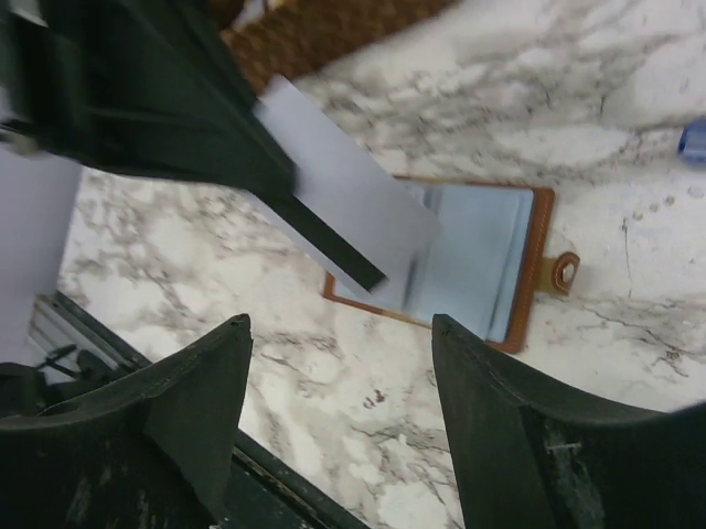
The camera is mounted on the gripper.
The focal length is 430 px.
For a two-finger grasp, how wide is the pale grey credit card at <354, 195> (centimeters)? 3.3
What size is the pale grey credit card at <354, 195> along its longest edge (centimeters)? 8.8
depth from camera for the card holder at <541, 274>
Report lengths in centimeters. 26.0
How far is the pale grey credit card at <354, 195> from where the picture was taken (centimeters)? 18.0
